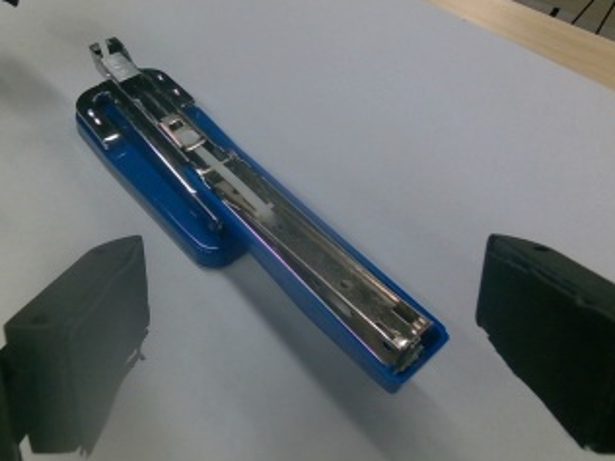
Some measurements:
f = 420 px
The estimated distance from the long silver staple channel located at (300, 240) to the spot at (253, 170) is 4.0 cm.
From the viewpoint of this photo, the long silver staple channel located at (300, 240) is 14.5 cm away.
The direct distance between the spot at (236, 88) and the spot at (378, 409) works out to 19.4 cm.
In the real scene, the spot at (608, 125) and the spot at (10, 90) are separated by 34.8 cm, point to point.
